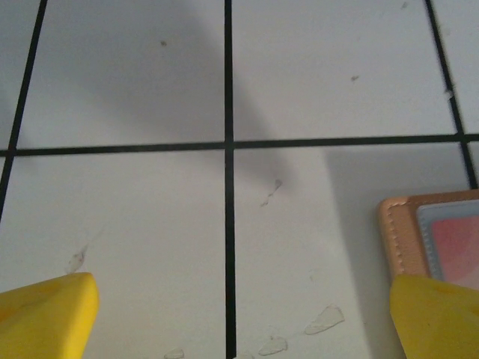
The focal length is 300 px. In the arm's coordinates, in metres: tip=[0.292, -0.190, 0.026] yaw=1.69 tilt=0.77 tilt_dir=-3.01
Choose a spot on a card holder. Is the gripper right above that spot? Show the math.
Card holder: pixel (400, 226)
Spot straight below the gripper: (242, 286)
Gap right in the picture ≈ 0.061 m
Gap up in the picture ≈ 0.022 m
Picture right, in the arm's axes = (cos(yaw), sin(yaw)) = (cos(1.69), sin(1.69)) = (-0.119, 0.993)
Picture up, in the arm's axes = (-sin(yaw), cos(yaw)) = (-0.993, -0.119)
Move = gap right × picture right + gap up × picture up = 0.061 × (-0.119, 0.993) + 0.022 × (-0.993, -0.119) = (-0.029, 0.058) m
Goal = tip + move = (0.292, -0.190) + (-0.029, 0.058) = (0.263, -0.132) m
Distance to move = √((-0.029)² + 0.058²) = 0.065 m
Lined up (within 0.02 m)? 0.065 ≥ 0.02, so no
